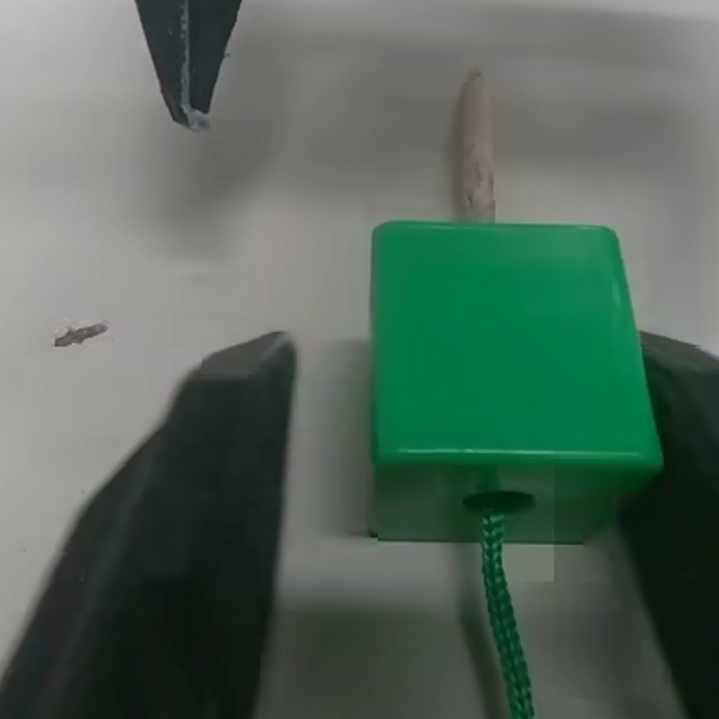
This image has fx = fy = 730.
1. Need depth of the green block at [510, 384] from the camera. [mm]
I'd say 75 mm.
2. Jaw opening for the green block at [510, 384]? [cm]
Something like 2.8 cm.
